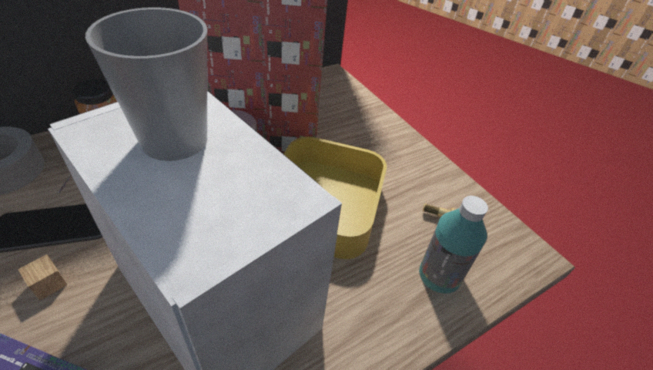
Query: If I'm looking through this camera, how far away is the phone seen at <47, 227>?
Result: 58.4 centimeters.
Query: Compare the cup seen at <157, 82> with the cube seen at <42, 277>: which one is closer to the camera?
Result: The cup.
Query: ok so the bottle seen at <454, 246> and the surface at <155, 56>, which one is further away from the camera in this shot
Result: The bottle seen at <454, 246>.
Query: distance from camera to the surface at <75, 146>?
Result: 37.5 centimeters.
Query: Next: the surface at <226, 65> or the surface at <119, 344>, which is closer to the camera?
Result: The surface at <119, 344>.
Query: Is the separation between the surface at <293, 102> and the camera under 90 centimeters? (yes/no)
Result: Yes.
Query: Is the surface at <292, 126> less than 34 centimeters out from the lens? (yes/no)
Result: No.
